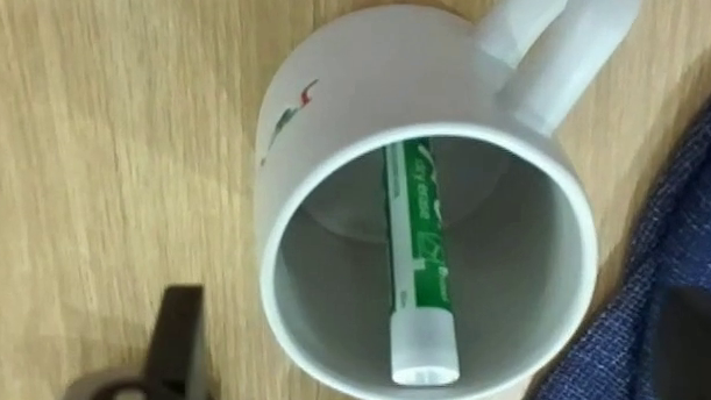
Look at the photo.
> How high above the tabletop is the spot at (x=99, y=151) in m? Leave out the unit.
0.000
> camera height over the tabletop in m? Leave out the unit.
0.288
